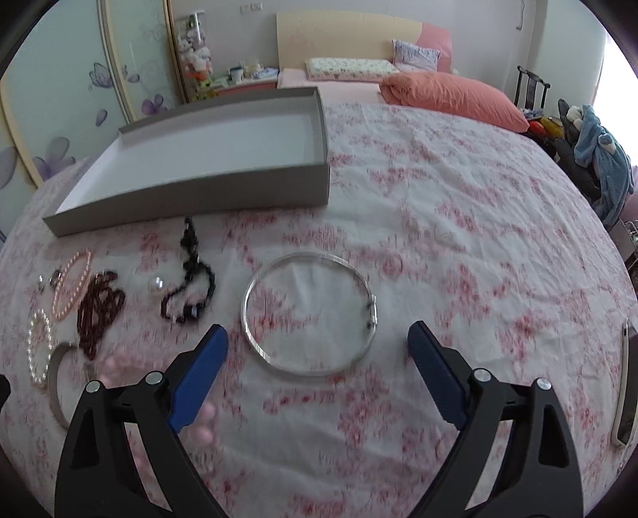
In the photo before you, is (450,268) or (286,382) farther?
(450,268)

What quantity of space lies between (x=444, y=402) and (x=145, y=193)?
0.210 meters

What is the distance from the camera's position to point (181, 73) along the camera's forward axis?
139.7cm

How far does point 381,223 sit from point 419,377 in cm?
10.0

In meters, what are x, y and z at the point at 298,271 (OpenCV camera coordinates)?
(-0.011, 0.007, 0.139)

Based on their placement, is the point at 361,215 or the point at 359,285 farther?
the point at 361,215

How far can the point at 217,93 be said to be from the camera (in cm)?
144.9

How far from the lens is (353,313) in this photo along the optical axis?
0.404 feet

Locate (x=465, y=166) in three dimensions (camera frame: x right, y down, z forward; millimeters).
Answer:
(153, -96, 210)

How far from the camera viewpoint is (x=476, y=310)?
120 mm

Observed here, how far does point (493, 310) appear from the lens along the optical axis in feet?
0.391

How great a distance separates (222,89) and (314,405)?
1993mm

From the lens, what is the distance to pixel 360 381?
0.103 m

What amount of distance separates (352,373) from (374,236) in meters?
0.085

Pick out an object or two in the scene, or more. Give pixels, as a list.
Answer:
- thin silver bangle (311, 314)

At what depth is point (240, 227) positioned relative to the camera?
0.159 metres

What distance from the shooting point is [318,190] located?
157 millimetres

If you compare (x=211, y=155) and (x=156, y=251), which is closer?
(x=156, y=251)
